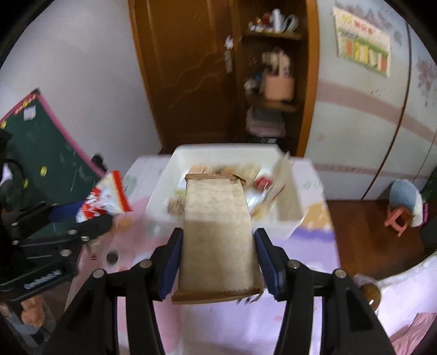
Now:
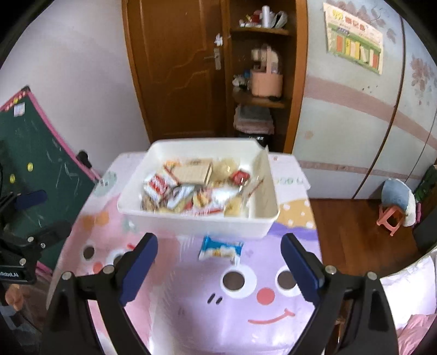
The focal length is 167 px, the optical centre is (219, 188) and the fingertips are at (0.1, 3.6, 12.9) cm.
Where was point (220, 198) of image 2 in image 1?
[247, 203]
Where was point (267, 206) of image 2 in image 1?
[290, 210]
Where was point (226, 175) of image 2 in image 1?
[249, 181]
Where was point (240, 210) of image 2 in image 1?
[264, 214]
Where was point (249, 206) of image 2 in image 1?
[273, 210]
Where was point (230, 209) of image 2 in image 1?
[257, 213]
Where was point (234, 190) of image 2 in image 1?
[258, 195]
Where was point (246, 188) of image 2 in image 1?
[269, 193]
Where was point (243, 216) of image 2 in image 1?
[267, 219]
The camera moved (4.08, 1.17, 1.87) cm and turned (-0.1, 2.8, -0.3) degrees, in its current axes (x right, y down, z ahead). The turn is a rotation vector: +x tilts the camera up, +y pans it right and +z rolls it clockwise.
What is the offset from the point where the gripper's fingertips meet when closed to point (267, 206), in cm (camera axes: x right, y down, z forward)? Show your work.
In image 1: (290, 210)
Lens distortion: too large to triangulate
Depth by eye: about 33.0 cm
Right of the camera: about 10.0 cm
Down from the camera: about 3.7 cm
From the fingertips = (right, down, depth) - fingertips = (10.0, 3.7, 33.0) - (0.1, 3.6, 12.9) = (9.9, 0.1, 20.1) cm
If I closed now, would that point be between the fingertips? no
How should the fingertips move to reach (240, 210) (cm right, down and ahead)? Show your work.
In image 1: (264, 214)
Lens distortion: too large to triangulate
Depth by eye: about 34.7 cm
Right of the camera: about 4.5 cm
Down from the camera: about 4.7 cm
From the fingertips = (right, down, depth) - fingertips = (4.5, 4.7, 34.7) - (0.1, 3.6, 12.9) = (4.4, 1.1, 21.8) cm
If I closed now, would that point be between the fingertips? no
